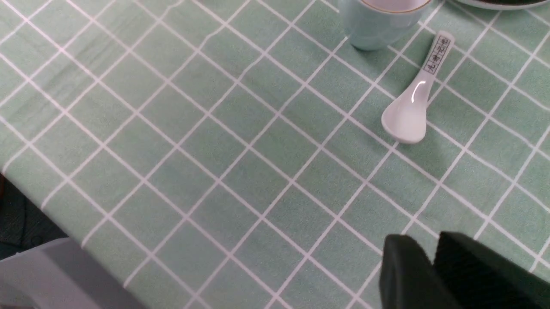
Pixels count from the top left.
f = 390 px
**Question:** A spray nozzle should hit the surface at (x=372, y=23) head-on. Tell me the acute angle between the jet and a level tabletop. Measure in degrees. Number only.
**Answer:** 8

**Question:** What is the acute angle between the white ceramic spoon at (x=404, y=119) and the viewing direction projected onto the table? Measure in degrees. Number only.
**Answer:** 36

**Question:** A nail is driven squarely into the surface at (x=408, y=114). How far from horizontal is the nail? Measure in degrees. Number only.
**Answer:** 68

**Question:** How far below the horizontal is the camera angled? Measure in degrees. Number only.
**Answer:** 73

